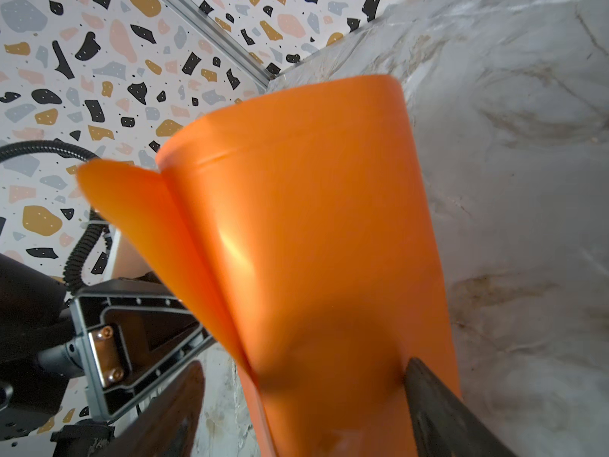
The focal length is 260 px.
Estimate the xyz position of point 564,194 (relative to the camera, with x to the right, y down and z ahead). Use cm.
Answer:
(16.4, -2.0, 16.1)

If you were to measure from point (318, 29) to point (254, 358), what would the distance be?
0.596 metres

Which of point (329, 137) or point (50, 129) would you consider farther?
point (50, 129)

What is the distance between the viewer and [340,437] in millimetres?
86

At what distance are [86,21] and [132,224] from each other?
2.347ft

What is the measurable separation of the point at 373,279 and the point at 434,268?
3.2 cm

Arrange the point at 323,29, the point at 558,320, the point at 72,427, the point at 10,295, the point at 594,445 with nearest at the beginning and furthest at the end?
the point at 594,445 < the point at 558,320 < the point at 10,295 < the point at 72,427 < the point at 323,29

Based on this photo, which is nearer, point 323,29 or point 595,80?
point 595,80

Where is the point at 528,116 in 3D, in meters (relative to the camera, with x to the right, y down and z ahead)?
(0.169, -0.078, 0.191)

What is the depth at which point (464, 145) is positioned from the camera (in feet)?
0.723

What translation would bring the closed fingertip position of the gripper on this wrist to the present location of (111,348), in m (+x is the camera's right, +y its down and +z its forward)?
(-0.103, 0.010, 0.041)

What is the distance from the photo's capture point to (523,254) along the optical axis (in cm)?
16.5

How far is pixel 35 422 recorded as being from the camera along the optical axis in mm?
205

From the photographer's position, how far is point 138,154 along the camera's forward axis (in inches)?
24.02

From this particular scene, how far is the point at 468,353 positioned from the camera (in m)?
0.169

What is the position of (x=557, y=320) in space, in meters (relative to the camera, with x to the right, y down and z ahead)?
(0.143, 0.048, 0.144)

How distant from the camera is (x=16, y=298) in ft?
0.551

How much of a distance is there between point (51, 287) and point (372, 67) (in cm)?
41.8

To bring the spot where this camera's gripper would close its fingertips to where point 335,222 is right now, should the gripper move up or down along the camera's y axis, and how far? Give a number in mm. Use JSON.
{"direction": "up", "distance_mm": 52}

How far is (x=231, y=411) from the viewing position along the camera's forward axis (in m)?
0.331

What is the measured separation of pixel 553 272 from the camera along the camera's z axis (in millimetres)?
152

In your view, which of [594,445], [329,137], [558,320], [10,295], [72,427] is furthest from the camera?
[72,427]

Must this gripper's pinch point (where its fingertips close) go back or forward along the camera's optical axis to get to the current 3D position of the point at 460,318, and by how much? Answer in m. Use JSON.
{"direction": "forward", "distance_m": 0.084}

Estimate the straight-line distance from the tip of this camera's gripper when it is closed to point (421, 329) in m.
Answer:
0.046

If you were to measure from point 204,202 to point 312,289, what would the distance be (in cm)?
4.1

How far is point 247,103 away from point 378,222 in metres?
0.052

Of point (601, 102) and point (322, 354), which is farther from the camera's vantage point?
point (601, 102)
